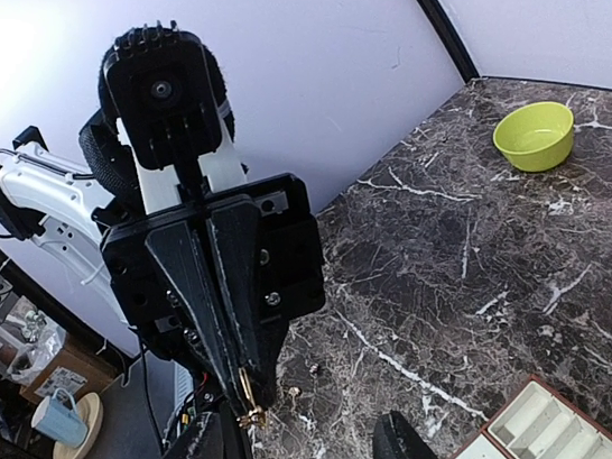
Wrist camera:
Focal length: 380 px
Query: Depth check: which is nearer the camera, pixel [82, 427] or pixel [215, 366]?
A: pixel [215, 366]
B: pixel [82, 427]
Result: A
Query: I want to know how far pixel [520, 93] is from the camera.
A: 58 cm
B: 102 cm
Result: A
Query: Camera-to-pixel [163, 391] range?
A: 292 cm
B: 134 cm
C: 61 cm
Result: C
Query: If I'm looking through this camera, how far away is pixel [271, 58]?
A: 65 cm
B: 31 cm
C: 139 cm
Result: A
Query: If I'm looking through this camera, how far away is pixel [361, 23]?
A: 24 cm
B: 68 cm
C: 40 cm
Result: B
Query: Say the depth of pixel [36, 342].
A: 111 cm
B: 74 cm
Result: B
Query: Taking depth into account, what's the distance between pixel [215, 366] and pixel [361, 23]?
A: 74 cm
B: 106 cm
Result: A
